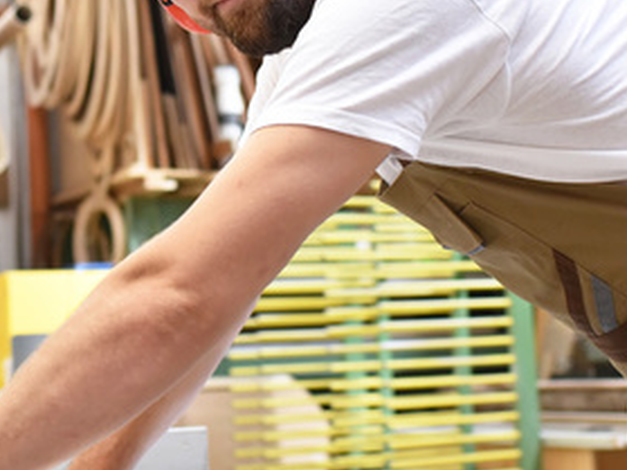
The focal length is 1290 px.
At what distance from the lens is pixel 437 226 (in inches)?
57.0

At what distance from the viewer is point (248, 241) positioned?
0.99 meters

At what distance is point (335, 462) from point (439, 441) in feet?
1.07

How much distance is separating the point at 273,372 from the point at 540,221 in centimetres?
238

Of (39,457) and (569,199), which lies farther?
(569,199)

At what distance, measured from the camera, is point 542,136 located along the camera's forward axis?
1248 mm

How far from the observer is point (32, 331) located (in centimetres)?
428

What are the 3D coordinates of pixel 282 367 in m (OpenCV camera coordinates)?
(-0.09, 0.37, 3.64)

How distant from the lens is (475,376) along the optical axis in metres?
3.82

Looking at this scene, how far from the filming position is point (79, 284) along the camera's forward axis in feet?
14.4

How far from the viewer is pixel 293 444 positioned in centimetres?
354

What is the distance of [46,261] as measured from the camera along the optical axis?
644cm

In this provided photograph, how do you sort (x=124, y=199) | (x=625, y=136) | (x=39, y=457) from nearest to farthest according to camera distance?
(x=39, y=457) → (x=625, y=136) → (x=124, y=199)

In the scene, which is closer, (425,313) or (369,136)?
(369,136)

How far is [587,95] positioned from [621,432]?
2563 mm

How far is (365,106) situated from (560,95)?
0.26 meters

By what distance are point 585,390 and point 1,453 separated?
3.31 meters

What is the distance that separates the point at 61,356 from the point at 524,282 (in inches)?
25.2

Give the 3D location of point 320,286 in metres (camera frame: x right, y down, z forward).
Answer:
(0.02, 0.15, 3.67)

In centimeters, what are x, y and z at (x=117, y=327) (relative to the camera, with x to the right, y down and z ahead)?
(-15, 7, 97)

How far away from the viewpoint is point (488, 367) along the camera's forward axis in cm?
403

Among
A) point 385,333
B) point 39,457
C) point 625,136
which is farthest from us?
point 385,333

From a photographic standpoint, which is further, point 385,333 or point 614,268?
point 385,333
